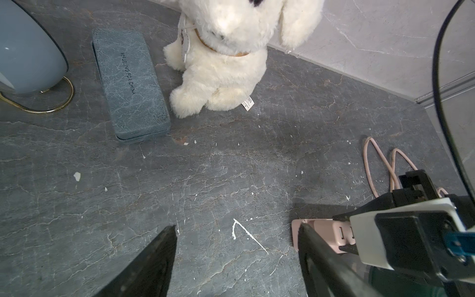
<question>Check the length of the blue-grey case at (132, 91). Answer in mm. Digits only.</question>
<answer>162</answer>
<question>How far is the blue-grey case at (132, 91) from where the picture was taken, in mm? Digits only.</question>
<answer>221</answer>
